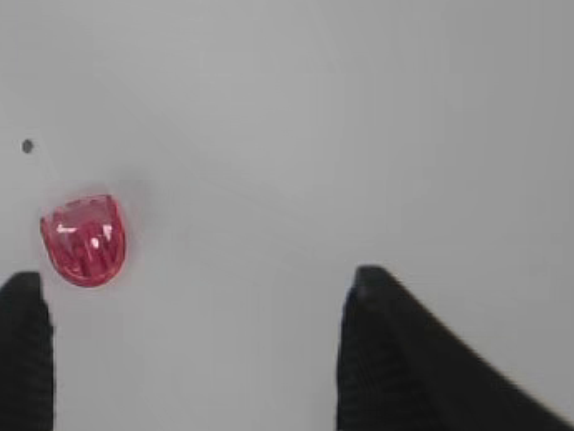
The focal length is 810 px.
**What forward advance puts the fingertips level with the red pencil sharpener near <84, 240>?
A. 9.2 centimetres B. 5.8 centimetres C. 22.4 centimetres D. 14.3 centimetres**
C.

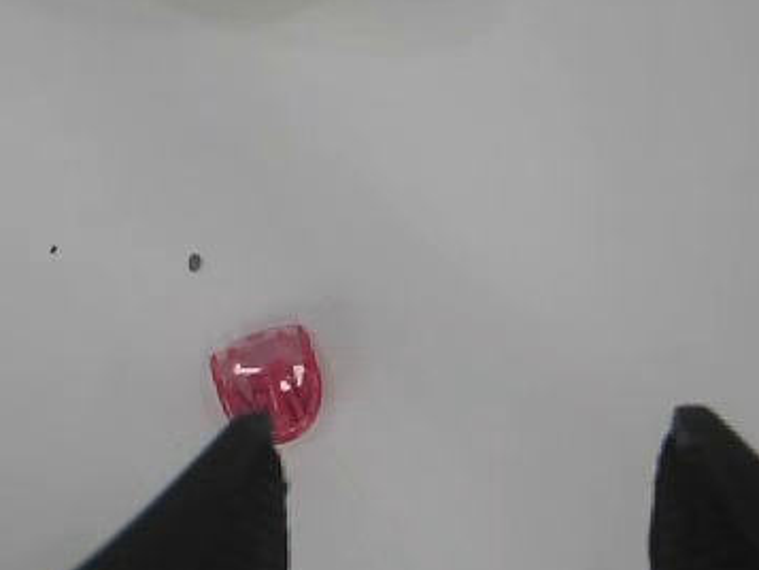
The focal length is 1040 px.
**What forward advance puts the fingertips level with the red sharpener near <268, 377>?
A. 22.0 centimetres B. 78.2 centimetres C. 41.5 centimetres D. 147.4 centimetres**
A.

